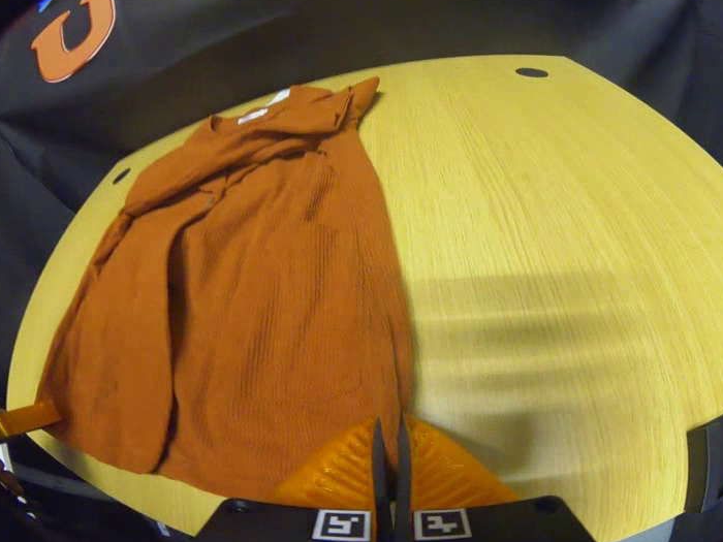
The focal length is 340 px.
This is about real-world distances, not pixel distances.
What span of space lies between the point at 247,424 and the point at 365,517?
0.134 m

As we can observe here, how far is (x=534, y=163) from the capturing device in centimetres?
26.1

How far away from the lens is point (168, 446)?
16.9 centimetres

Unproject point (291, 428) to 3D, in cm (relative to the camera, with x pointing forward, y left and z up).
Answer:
(16.7, 4.2, -10.1)

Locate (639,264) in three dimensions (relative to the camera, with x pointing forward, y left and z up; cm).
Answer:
(17.3, -19.5, 0.7)

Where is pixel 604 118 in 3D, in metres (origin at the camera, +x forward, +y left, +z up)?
(0.286, -0.294, 0.222)

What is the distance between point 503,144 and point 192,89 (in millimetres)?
619

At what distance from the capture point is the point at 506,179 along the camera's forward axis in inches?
10.05

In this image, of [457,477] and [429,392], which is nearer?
[457,477]

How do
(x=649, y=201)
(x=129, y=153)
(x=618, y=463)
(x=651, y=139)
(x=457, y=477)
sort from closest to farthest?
(x=457, y=477) → (x=618, y=463) → (x=649, y=201) → (x=651, y=139) → (x=129, y=153)

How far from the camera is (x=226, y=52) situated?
1.477 feet

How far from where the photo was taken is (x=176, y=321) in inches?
8.92

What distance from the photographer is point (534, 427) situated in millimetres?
138

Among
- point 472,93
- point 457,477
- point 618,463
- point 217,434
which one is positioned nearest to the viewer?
point 457,477

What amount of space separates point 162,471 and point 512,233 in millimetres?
319

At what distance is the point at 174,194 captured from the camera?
1.192ft

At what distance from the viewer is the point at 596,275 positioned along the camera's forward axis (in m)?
0.180

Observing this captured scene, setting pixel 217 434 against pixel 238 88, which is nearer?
pixel 217 434

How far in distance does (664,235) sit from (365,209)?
253 mm

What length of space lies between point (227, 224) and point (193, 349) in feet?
0.455

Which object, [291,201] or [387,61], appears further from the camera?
[387,61]

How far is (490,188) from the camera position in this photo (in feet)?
0.830

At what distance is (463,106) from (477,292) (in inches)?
11.82
